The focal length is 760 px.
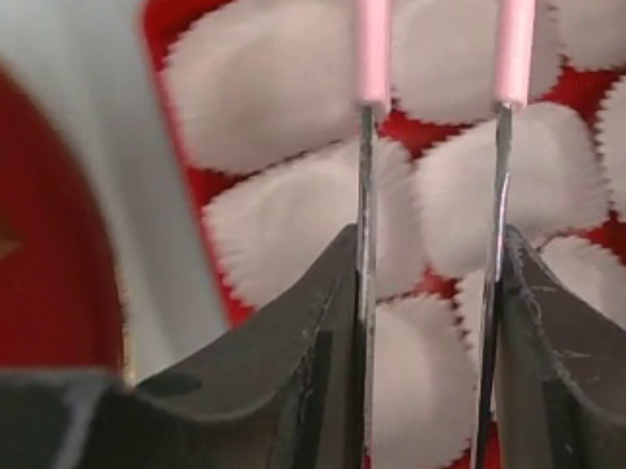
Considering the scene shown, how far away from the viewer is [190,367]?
0.087 metres

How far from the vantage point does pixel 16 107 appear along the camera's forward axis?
0.296 meters

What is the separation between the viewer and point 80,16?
31.4 cm

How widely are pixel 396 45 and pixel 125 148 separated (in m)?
0.116

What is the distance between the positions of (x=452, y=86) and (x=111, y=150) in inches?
5.50

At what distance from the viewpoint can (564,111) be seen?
1.033 ft

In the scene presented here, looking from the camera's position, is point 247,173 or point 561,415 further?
point 247,173

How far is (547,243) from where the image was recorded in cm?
30.8

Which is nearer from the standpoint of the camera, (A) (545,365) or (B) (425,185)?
(A) (545,365)

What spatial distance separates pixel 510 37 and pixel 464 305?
0.666ft

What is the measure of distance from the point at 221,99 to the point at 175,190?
0.136 ft

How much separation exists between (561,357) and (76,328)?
252 millimetres

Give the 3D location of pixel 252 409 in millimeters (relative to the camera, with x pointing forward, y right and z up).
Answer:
(65, -5, -14)

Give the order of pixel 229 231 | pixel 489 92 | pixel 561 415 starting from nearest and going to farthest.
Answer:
pixel 561 415 → pixel 229 231 → pixel 489 92

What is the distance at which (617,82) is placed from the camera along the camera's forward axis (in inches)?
12.47

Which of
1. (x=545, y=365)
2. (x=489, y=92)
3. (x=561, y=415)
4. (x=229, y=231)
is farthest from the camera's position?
(x=489, y=92)

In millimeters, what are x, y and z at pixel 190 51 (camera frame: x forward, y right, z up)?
(296, -46, 71)

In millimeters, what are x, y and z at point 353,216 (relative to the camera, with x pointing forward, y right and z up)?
(307, 17, 8)

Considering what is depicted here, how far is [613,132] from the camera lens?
31.3cm

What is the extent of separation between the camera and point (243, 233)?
0.293 m

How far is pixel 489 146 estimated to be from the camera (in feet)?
1.015

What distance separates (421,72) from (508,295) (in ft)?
0.721

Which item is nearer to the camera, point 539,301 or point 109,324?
point 539,301
